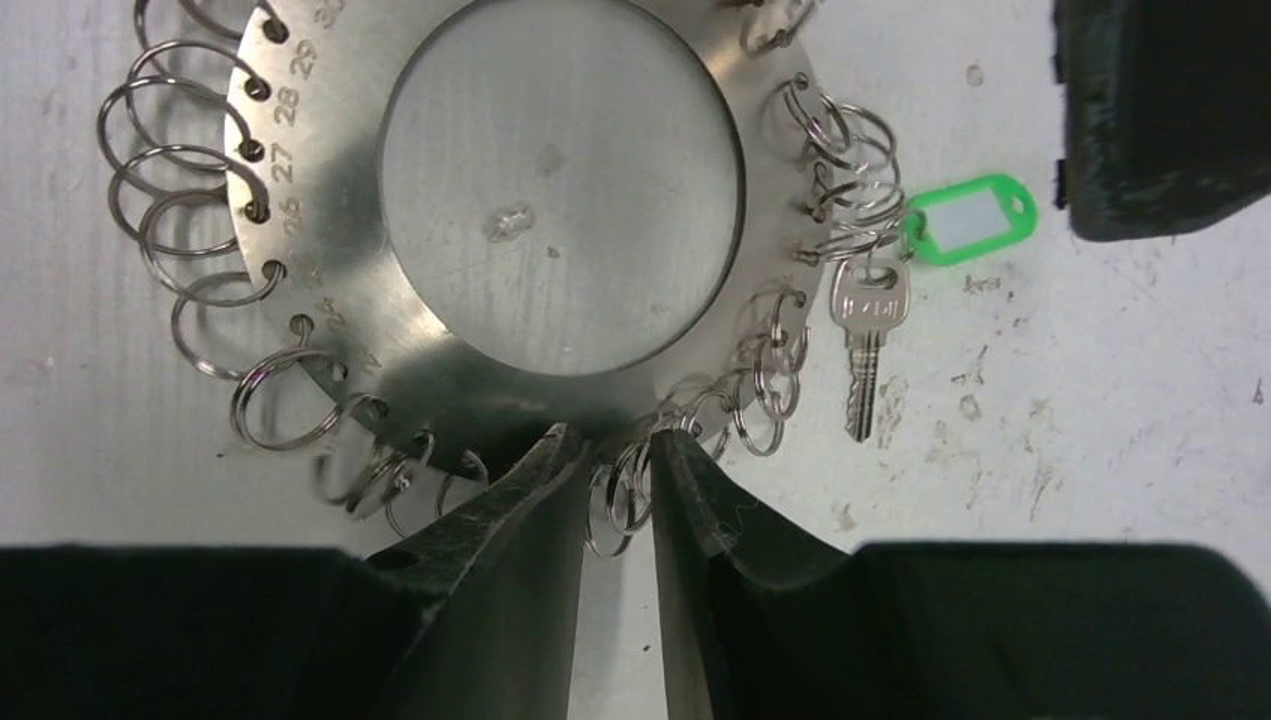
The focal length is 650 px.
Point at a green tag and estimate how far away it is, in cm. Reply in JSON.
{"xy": [977, 218], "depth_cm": 19.0}
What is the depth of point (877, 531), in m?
0.197
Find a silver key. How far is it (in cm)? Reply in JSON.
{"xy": [871, 293], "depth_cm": 18.3}
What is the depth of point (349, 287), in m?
0.134
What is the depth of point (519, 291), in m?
0.148
